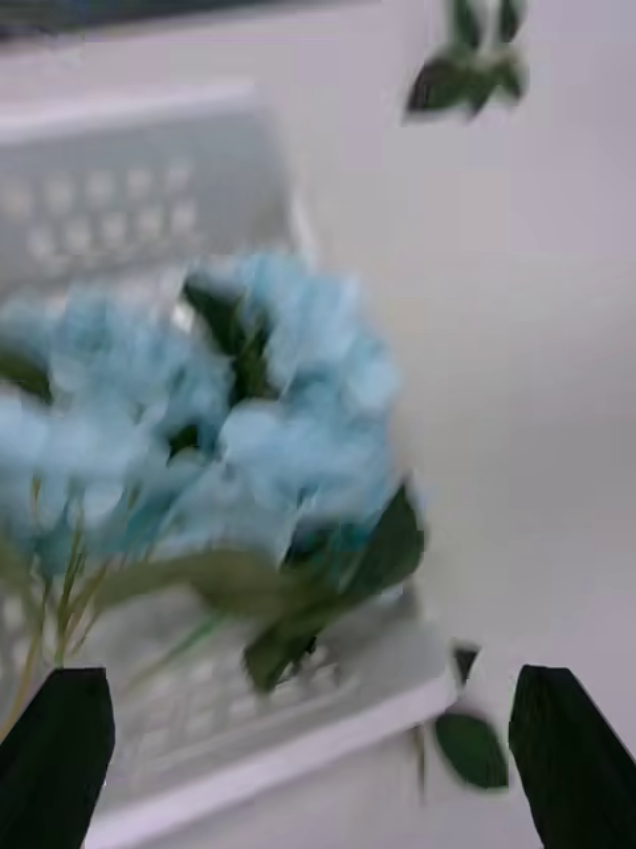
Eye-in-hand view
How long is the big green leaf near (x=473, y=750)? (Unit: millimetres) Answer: 56 mm
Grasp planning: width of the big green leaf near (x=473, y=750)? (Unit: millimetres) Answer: 39 mm
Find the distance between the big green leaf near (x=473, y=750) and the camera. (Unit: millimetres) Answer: 361 mm
